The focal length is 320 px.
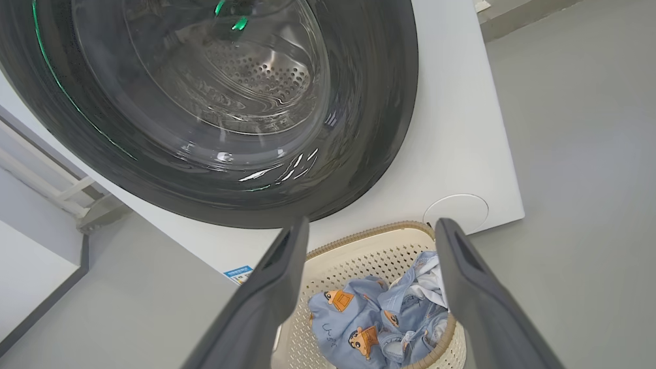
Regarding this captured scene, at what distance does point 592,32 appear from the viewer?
75.5 centimetres

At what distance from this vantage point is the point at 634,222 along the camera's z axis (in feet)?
1.39

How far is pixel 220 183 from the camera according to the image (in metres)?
0.48

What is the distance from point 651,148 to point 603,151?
0.222 feet

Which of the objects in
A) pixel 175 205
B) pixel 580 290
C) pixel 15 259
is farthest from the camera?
pixel 15 259

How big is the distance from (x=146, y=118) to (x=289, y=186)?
8.31 inches

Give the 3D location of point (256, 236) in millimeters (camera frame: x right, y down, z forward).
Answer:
(-121, 89, 579)

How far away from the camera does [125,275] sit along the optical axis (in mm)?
1215

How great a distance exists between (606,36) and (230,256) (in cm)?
100.9

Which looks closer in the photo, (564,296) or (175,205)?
(564,296)

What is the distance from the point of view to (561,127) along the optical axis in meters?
0.61

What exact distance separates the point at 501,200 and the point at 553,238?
0.10 m

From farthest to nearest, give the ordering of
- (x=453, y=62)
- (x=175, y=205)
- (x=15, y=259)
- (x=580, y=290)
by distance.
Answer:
(x=15, y=259), (x=175, y=205), (x=580, y=290), (x=453, y=62)

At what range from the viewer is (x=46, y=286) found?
1653 millimetres

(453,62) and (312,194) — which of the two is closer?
(453,62)

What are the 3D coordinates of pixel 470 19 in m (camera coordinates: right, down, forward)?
(0.148, -0.171, 0.317)

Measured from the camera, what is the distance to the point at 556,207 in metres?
0.51

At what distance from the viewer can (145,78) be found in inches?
17.41

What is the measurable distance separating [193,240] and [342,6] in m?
0.47

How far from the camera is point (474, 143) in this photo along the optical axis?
0.42m

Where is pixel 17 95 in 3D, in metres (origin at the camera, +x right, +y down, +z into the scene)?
(-0.387, -0.112, 0.425)

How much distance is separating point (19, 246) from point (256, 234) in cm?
169.3
